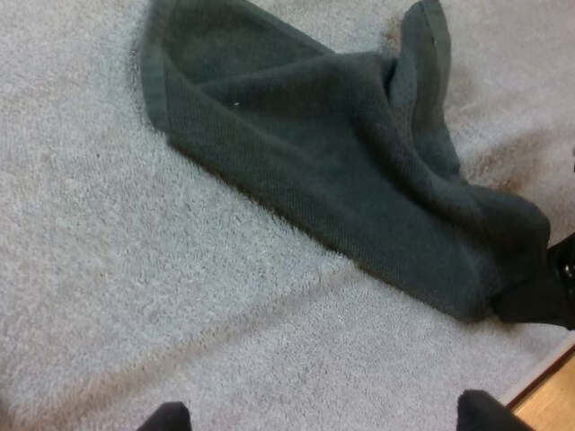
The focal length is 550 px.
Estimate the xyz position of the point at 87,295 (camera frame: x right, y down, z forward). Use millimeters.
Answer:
(-115, 39, 301)

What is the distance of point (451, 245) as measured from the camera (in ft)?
1.314

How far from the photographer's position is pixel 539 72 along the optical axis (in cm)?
48.7

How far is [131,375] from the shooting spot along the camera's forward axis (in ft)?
0.982

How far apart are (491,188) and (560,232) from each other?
2.95 inches

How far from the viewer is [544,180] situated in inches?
18.20

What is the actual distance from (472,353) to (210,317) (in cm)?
19.2

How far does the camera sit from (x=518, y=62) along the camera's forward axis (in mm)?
479

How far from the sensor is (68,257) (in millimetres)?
303

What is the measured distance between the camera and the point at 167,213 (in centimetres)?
33.0

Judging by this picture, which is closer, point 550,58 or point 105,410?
point 105,410

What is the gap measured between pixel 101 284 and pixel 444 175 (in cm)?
25.6

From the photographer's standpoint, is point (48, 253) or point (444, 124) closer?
point (48, 253)

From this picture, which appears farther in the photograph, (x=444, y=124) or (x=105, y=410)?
(x=444, y=124)

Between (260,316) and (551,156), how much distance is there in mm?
298

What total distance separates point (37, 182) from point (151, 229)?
0.217 feet

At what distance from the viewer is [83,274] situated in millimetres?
303

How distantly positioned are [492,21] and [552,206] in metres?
0.167

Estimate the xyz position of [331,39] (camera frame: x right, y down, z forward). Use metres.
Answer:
(0.025, -0.134, 0.399)

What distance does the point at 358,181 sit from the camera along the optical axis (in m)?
0.390

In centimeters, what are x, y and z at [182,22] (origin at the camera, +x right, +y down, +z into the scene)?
(-7.5, -13.1, 35.9)
